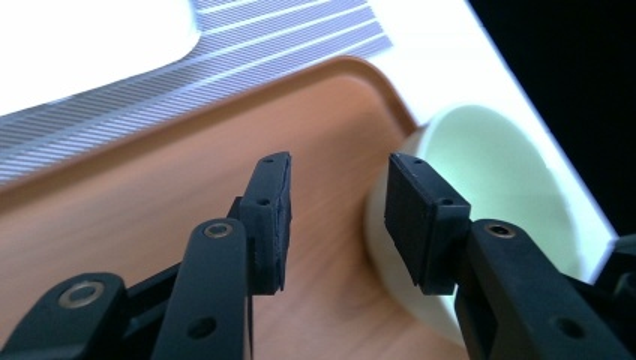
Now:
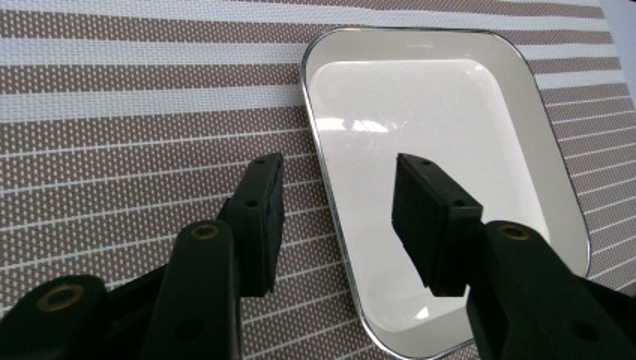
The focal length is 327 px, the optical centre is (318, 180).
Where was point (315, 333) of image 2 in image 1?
out of view
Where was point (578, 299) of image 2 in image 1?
on the gripper
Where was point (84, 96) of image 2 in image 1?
out of view
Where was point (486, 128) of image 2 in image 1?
out of view
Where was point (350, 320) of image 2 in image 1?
out of view
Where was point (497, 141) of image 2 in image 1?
out of view
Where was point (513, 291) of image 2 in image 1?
on the gripper
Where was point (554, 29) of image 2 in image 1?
out of view
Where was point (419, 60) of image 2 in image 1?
out of view
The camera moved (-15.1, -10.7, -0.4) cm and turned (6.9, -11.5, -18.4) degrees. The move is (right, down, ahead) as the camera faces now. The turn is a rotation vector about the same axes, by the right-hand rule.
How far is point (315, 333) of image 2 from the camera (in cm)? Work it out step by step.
In image 1: out of view, so can't triangulate
Depth ≈ 13.4 cm
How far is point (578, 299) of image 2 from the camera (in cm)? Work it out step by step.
In image 1: it moves with the camera, so can't triangulate
Depth ≈ 5.6 cm
